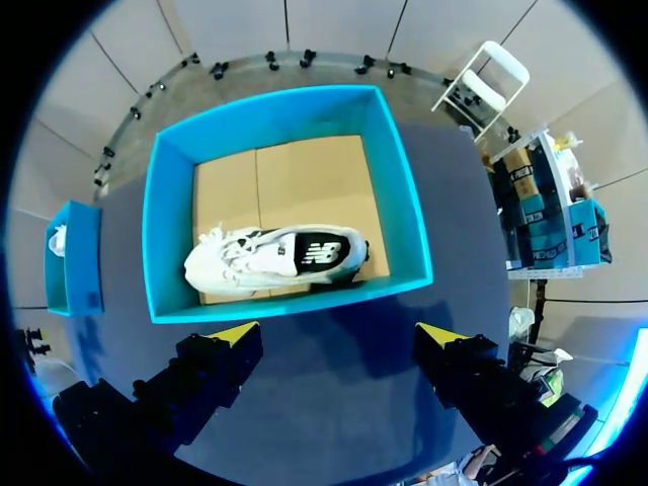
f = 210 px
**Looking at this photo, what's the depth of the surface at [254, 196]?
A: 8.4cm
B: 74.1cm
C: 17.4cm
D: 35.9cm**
D

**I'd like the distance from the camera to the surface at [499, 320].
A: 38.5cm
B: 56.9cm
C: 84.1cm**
A

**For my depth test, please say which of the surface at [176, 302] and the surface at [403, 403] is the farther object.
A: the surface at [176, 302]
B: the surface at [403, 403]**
B

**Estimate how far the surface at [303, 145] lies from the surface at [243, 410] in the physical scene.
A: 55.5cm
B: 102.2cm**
A

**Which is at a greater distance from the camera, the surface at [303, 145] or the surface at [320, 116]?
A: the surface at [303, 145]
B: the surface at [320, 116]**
A

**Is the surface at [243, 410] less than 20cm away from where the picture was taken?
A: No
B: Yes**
A

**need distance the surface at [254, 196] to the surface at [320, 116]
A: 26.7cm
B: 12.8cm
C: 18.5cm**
C

